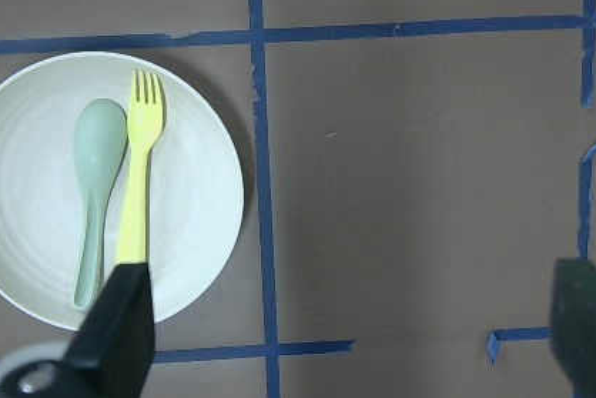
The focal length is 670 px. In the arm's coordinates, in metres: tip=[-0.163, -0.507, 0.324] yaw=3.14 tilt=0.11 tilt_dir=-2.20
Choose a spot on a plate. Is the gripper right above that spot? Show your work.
Plate: at (20, 216)
Where the gripper would land: (301, 117)
Offset right in the image ≈ -0.202 m
Offset up in the image ≈ -0.066 m
Image right, in the arm's axes = (cos(yaw), sin(yaw)) = (cos(3.14), sin(3.14)) = (-1.000, 0.002)
Image up, in the arm's axes = (-sin(yaw), cos(yaw)) = (-0.002, -1.000)
Move = offset right × image right + offset up × image up = -0.202 × (-1.000, 0.002) + (-0.066) × (-0.002, -1.000) = (0.202, 0.066) m
Target = tip + move = (-0.163, -0.507) + (0.202, 0.066) = (0.039, -0.441) m
Distance to move = √(0.202² + 0.066²) = 0.213 m
Lined up (within 0.02 m)? 0.213 ≥ 0.02, so no
